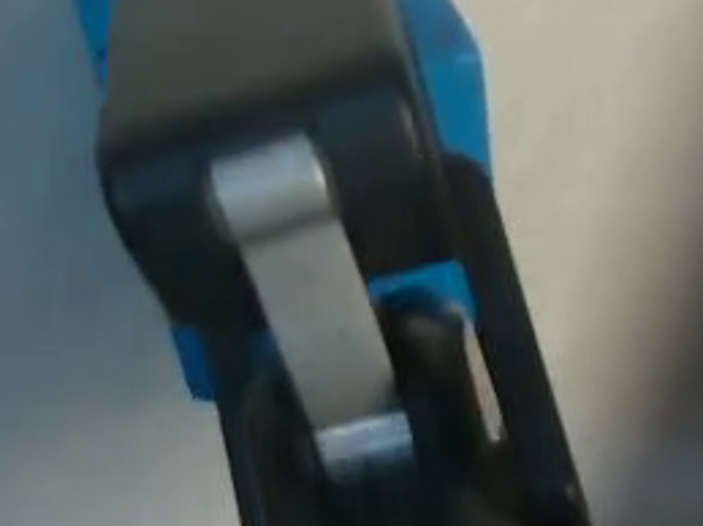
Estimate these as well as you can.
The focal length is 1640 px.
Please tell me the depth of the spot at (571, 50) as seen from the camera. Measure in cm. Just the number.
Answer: 28.9
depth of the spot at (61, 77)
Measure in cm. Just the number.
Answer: 26.5
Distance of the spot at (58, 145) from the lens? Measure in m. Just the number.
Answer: 0.272
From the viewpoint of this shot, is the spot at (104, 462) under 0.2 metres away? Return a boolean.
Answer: False
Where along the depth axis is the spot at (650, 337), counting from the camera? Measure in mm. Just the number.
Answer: 336
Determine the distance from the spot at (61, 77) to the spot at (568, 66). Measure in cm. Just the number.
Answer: 8.7
